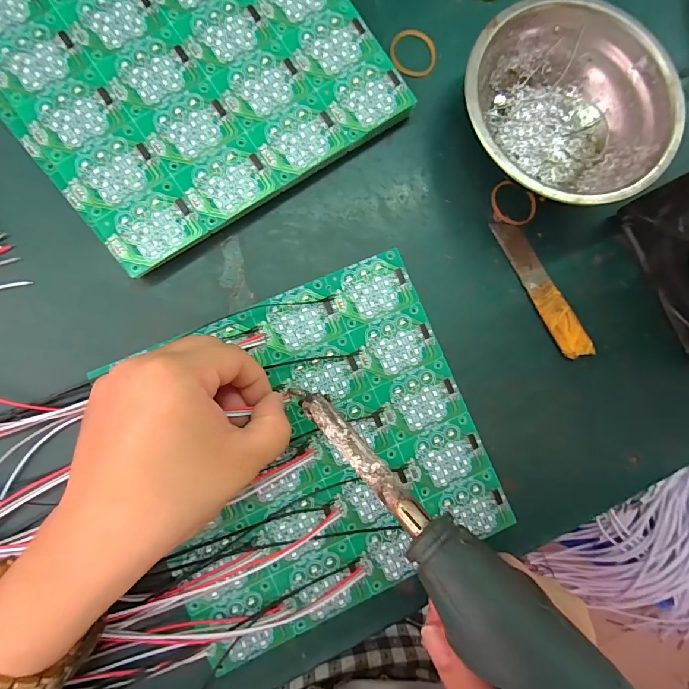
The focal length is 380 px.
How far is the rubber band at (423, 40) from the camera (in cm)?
24.9
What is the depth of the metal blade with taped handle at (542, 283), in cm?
24.8
